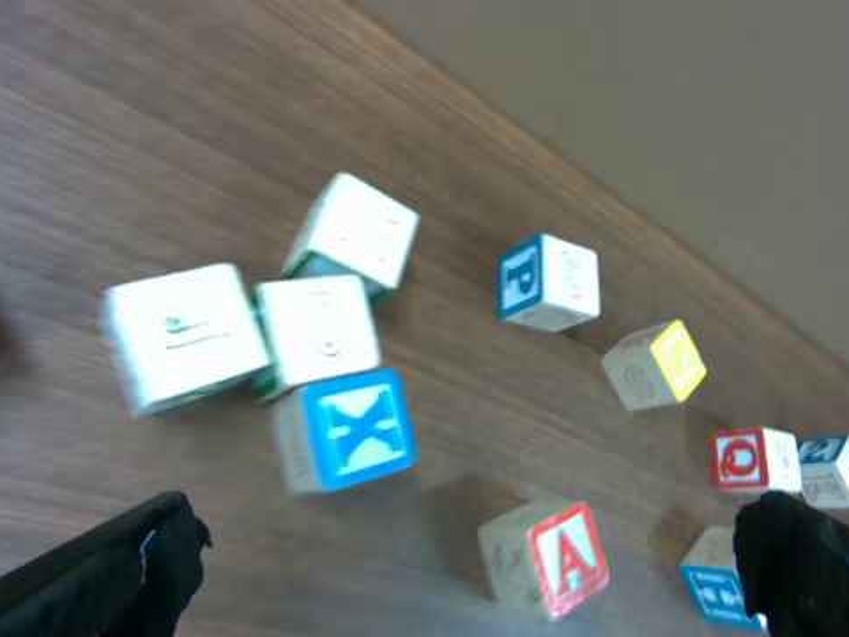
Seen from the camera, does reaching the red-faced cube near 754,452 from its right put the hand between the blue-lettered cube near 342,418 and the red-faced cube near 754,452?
no

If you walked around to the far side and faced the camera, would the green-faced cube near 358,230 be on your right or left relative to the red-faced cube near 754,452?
right

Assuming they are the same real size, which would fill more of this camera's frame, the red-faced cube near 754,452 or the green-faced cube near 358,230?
the green-faced cube

